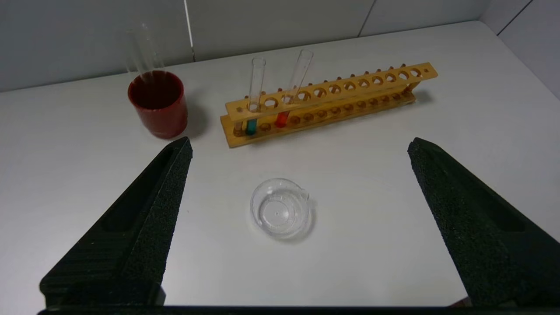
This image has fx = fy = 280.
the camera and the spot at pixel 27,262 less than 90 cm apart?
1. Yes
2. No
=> 1
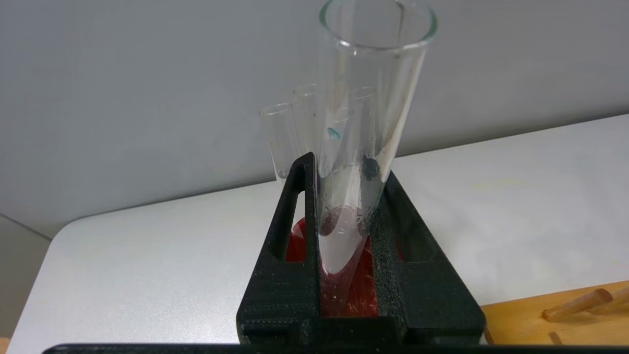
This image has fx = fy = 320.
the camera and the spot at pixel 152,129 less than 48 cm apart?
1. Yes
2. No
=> 1
